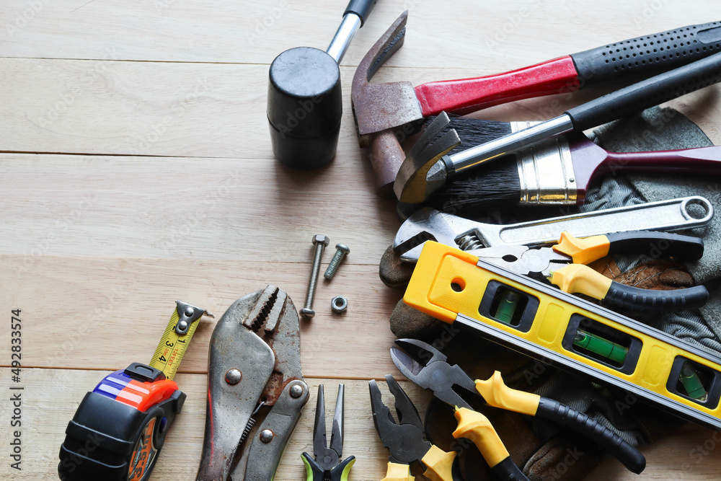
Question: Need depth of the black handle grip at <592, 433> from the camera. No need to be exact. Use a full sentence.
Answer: The camera is separated from the black handle grip at <592, 433> by 44 cm.

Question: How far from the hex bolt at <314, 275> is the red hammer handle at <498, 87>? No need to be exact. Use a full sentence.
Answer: The straight-line distance between the red hammer handle at <498, 87> and the hex bolt at <314, 275> is 18 cm.

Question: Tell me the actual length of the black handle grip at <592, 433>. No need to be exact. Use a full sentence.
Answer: The longest side of the black handle grip at <592, 433> is approximately 7 cm.

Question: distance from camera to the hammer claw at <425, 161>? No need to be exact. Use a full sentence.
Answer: The z-distance from the camera to the hammer claw at <425, 161> is 46 cm.

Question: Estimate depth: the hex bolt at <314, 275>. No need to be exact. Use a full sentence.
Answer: The hex bolt at <314, 275> is at a depth of 50 cm.

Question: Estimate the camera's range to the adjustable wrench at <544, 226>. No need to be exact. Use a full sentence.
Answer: Along the camera's viewing axis, the adjustable wrench at <544, 226> is 49 cm out.

